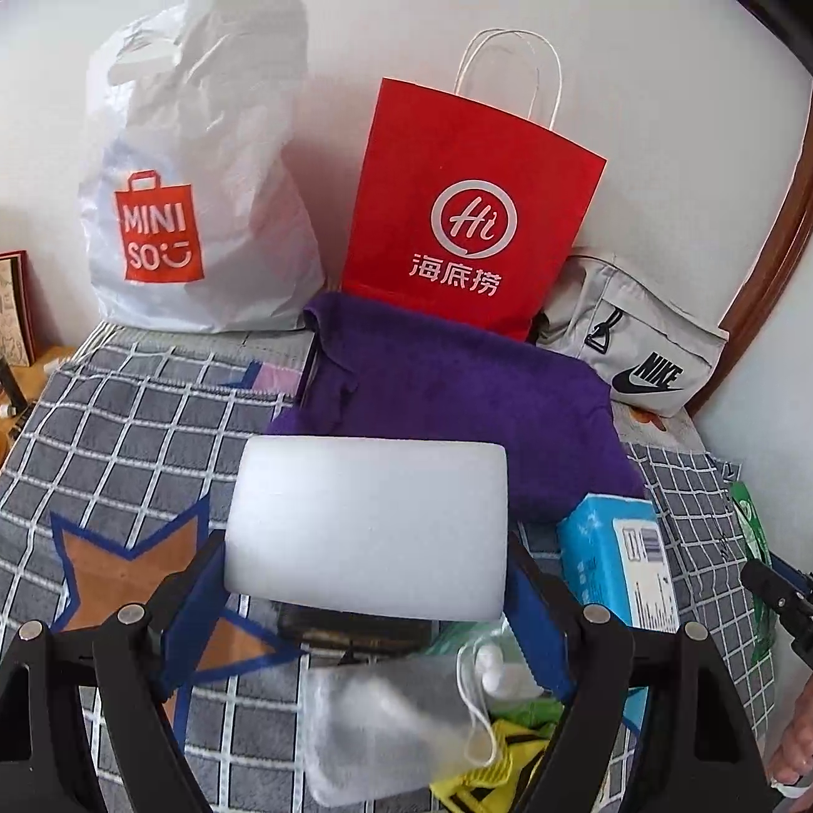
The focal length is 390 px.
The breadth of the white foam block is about 5 cm.
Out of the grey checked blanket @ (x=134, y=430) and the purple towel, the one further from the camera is the purple towel.
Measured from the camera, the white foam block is 10 cm away.
